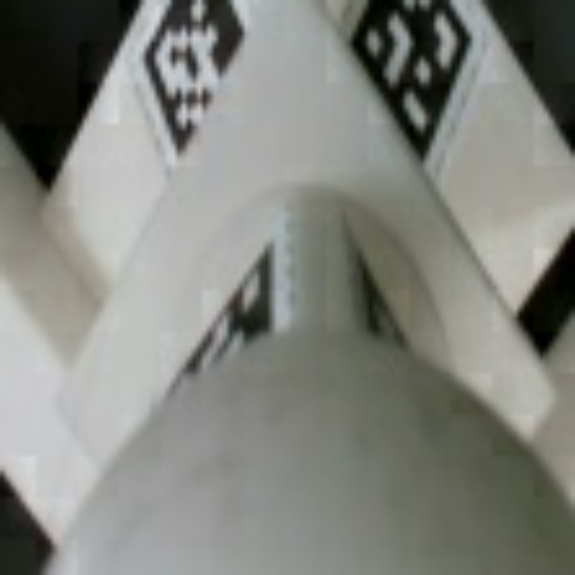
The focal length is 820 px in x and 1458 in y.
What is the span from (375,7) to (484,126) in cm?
2.8

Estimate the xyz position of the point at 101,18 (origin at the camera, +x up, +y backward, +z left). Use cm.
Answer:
(3.5, -18.7, 4.3)

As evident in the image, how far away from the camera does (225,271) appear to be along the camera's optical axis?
13.2 cm

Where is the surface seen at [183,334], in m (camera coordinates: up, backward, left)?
(-0.004, -0.136, 0.017)

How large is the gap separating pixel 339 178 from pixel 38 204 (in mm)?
91

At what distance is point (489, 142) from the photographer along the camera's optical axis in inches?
6.90

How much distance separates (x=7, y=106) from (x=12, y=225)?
2.2cm

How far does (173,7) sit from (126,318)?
0.053 meters

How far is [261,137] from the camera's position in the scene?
0.128m

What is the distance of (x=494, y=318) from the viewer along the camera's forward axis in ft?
0.433

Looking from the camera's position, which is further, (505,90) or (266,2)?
(505,90)

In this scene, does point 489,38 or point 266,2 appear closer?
point 266,2

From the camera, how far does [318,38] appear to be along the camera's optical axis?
4.88 inches

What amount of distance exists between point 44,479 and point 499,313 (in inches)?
3.93

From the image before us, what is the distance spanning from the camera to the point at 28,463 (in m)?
0.176

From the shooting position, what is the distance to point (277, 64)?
125 millimetres

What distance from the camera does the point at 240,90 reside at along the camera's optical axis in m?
0.127

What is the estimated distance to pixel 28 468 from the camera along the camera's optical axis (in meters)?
0.177

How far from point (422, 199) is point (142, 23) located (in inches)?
3.06

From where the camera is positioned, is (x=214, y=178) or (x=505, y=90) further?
(x=505, y=90)

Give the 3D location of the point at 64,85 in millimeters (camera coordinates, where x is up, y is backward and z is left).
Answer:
(27, -190, 53)
